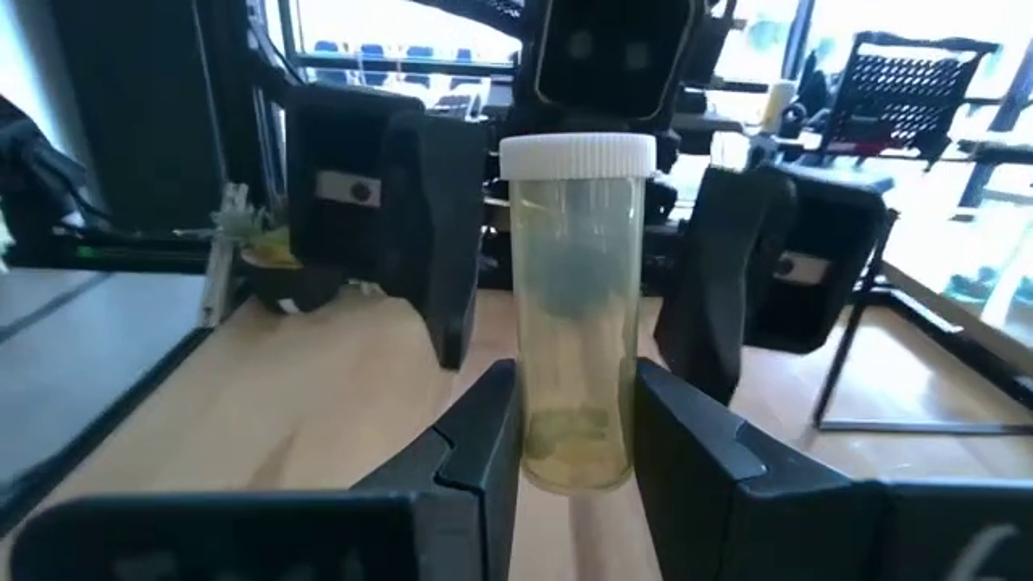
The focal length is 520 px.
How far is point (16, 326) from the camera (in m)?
0.473
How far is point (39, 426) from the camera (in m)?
0.359
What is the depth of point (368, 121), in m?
0.151
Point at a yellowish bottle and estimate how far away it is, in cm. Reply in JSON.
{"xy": [575, 315], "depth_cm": 8.9}
